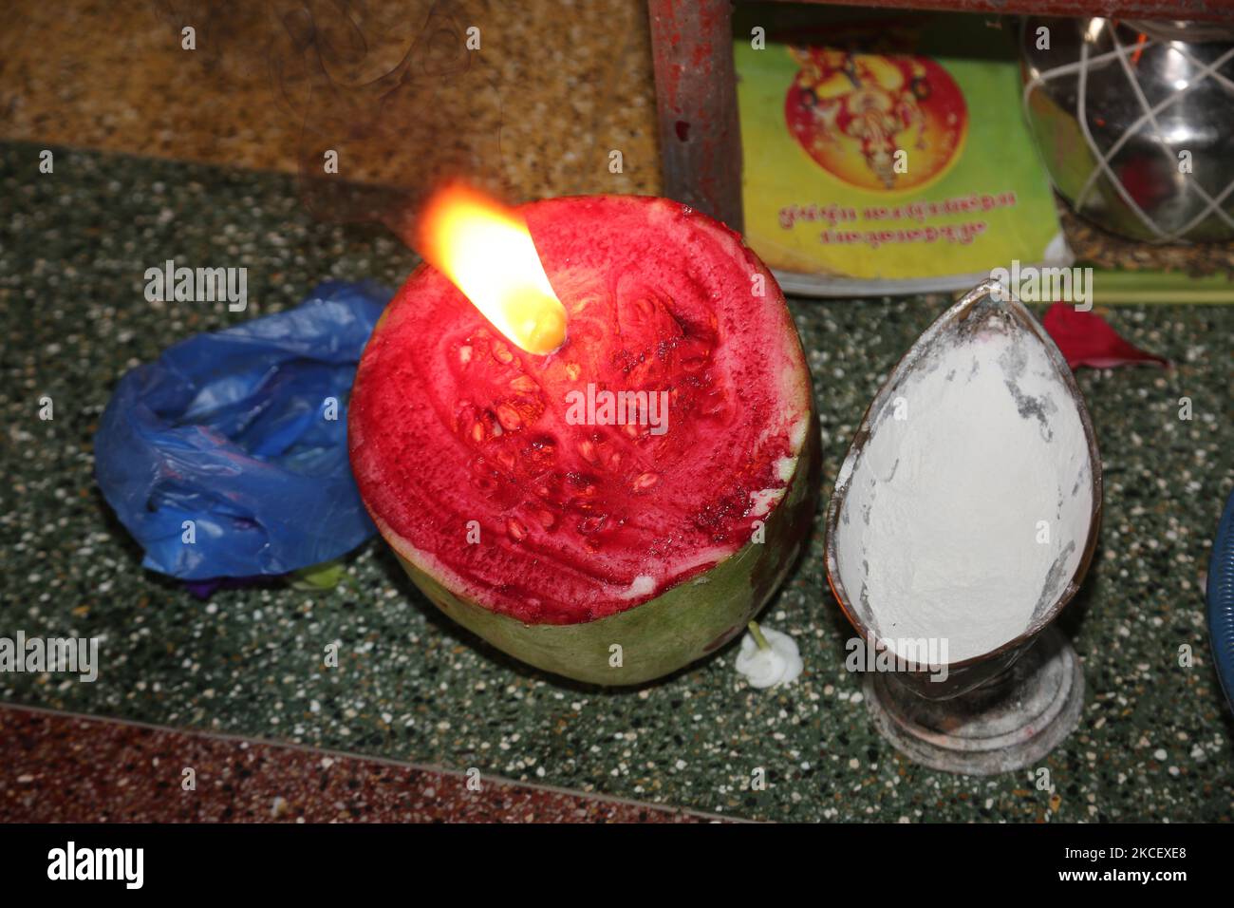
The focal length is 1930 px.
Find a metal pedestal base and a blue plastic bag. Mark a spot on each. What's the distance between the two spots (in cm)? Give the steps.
Metal pedestal base: at (986, 713), depth ≈ 67.7 cm
Blue plastic bag: at (242, 443), depth ≈ 75.3 cm
Difference in the image plane ≈ 29.2 cm
Depth difference = 75.3 − 67.7 = 7.6 cm
Total distance = √(difference in the image plane² + depth difference²) = √(29.2² + 7.6²) = 30.2 cm
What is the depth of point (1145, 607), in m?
0.719
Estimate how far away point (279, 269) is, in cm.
84.3
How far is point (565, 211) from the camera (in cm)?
66.6
